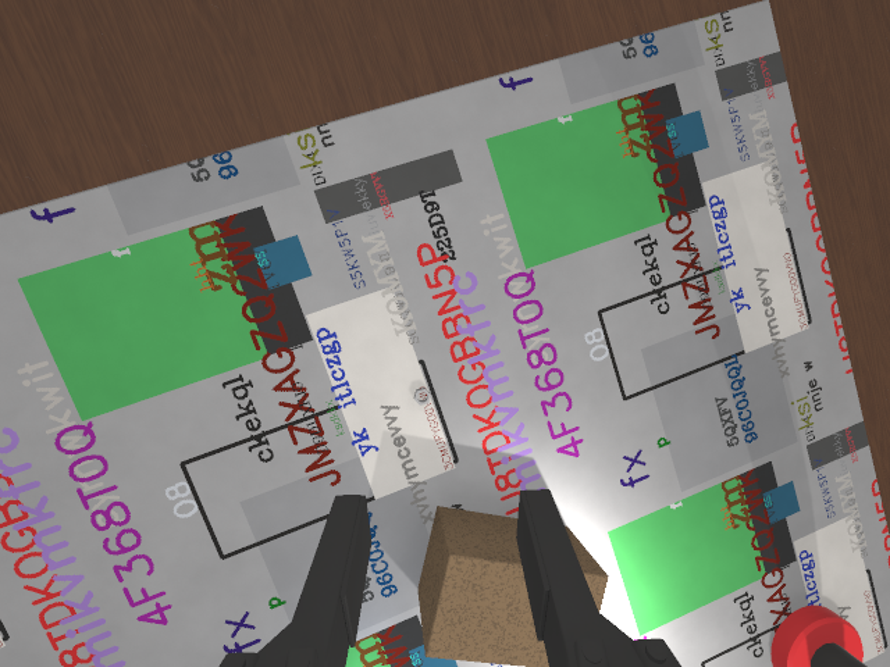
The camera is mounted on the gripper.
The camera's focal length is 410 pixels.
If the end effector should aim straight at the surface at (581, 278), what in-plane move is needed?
12.9 centimetres to the right and 1.6 centimetres up
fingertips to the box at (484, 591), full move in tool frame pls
3.1 centimetres to the right, 17.0 centimetres down and 8.3 centimetres forward
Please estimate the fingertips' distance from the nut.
19.9 centimetres
